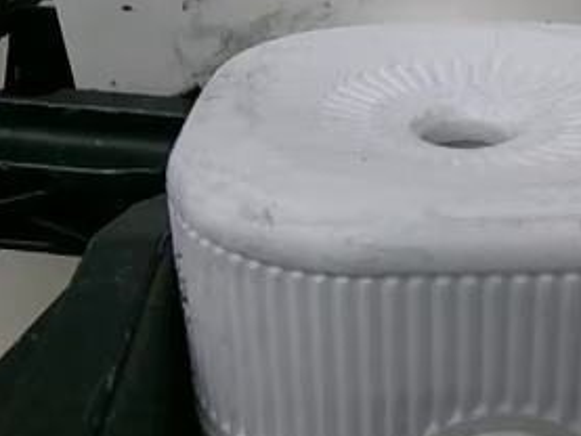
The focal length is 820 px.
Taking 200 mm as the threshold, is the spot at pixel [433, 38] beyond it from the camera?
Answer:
No.
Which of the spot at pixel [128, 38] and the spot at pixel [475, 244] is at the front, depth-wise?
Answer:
Should be the spot at pixel [475, 244].
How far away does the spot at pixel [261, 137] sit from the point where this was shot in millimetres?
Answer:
Roughly 75 mm.
